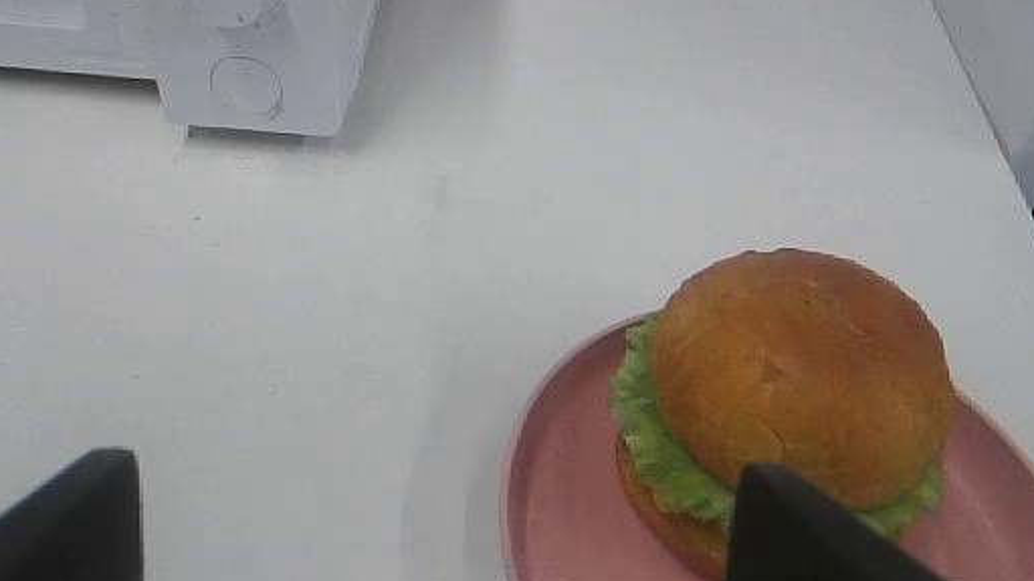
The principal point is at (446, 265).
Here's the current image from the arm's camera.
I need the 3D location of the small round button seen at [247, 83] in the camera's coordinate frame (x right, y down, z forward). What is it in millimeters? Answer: [-98, -88, 493]
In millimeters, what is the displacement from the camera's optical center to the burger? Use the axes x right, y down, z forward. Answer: [107, 29, 313]
